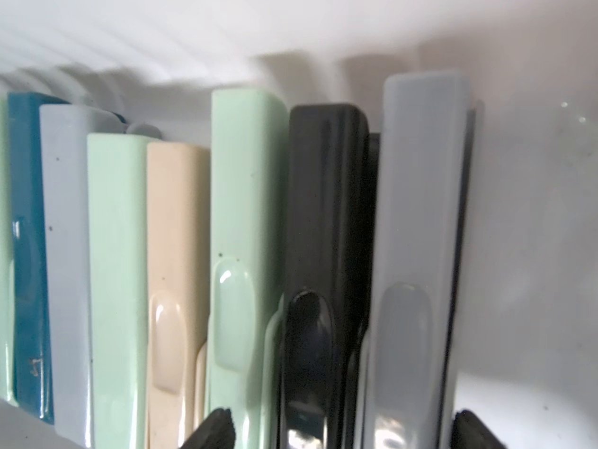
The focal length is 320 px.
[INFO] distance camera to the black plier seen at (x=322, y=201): 8.6 centimetres
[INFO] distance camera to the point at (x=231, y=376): 10.5 centimetres
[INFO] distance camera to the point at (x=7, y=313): 16.2 centimetres
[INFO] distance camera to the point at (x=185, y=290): 11.1 centimetres
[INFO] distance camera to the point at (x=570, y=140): 8.5 centimetres
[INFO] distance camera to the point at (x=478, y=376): 9.9 centimetres
